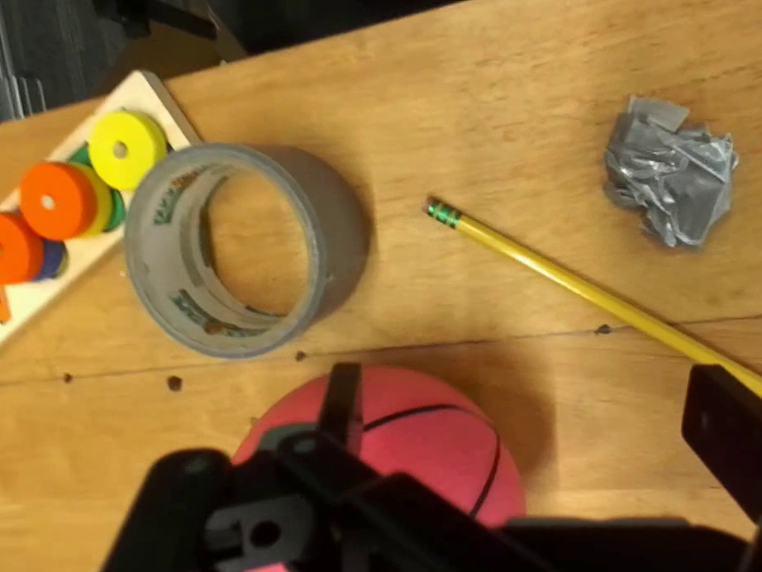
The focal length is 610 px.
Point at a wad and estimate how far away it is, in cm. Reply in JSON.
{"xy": [673, 173], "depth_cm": 22.1}
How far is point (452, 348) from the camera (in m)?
0.280
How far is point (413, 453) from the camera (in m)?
0.221
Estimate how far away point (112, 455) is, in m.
0.348
